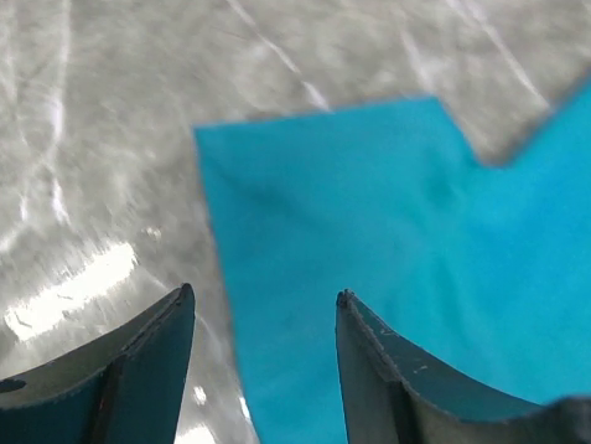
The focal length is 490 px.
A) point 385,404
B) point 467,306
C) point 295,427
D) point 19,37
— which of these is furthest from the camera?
point 467,306

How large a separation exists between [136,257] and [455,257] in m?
0.17

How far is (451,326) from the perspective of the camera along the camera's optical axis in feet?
0.90

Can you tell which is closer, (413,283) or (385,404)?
(385,404)

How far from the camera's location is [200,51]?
0.25 meters

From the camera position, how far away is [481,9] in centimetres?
28.4

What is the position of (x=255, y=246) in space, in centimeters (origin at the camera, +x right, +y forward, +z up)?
(-2.1, 25.4, -1.3)

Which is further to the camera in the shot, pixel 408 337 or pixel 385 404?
pixel 408 337

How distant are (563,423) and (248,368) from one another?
0.758ft

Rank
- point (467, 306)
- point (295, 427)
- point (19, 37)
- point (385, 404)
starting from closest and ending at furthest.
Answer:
point (385, 404)
point (19, 37)
point (295, 427)
point (467, 306)

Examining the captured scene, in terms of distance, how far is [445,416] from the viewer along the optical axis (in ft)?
0.17

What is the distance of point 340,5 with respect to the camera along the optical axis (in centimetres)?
26.5

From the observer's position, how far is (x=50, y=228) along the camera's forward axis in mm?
232

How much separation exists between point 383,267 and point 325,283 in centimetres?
3.4

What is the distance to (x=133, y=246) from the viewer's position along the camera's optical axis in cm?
24.0

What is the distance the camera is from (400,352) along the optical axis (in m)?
0.10

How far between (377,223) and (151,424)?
0.18m

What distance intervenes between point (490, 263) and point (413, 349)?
0.667 feet

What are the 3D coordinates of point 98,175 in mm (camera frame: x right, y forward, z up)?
(-97, 237, 23)

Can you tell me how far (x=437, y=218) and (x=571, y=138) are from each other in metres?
0.10

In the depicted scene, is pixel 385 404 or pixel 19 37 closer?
pixel 385 404

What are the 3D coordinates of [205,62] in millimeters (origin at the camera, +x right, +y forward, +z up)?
(-46, 249, 81)

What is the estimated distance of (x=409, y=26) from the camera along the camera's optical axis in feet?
0.90
